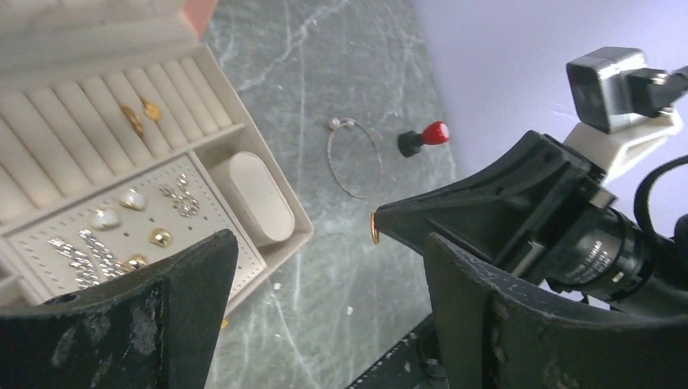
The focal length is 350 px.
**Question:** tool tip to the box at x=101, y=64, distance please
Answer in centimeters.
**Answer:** Approximately 17.8 centimeters

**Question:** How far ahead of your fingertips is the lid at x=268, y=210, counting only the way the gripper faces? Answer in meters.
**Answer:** Approximately 0.074 meters

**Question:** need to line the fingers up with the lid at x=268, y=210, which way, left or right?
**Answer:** Left

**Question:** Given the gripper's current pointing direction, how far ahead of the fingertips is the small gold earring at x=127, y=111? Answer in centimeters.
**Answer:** Approximately 9.6 centimeters

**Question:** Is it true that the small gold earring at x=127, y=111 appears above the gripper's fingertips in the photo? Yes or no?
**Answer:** Yes

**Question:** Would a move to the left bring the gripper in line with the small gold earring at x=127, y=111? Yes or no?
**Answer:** Yes

